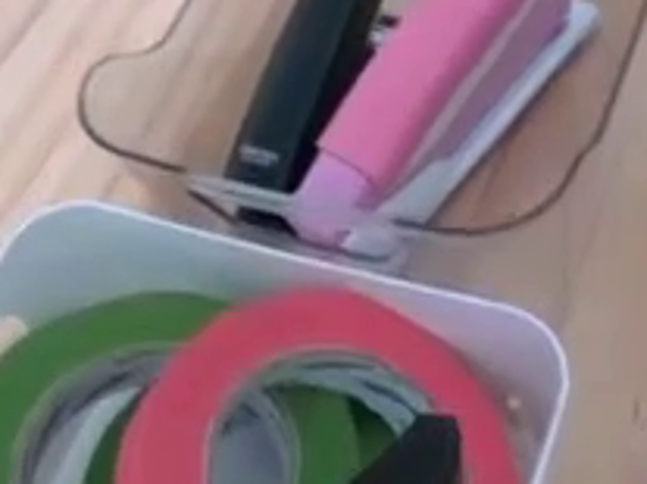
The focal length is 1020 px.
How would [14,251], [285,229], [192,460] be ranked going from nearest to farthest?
[192,460], [14,251], [285,229]

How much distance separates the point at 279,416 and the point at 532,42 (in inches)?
7.58

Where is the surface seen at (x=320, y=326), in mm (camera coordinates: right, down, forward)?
(0, 26, 310)

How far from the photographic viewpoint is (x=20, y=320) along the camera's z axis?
0.36 metres

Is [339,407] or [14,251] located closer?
[339,407]

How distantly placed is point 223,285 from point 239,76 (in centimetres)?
17.3

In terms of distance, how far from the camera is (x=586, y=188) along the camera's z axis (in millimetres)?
409

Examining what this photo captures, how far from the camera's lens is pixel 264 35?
0.50 meters

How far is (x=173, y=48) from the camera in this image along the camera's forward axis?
51.0cm

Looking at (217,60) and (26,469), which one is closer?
(26,469)

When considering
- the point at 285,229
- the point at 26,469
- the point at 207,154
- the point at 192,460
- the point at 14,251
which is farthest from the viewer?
the point at 207,154

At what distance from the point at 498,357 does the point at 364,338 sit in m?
0.04

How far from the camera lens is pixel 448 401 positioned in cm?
31.2

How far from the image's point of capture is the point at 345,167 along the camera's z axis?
37.6 cm

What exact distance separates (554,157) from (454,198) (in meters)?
0.05

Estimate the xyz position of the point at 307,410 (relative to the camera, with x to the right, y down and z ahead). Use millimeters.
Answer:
(-4, 53, 323)

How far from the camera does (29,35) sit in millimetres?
538

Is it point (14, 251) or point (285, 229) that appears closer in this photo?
point (14, 251)

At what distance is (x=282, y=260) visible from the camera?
0.32 m

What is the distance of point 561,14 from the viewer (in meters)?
0.42

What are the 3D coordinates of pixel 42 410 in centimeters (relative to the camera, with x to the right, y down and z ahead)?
(-8.3, 5.1, 31.7)

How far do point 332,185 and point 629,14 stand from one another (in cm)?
17.6

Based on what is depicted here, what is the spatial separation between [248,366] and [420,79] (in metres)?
0.14
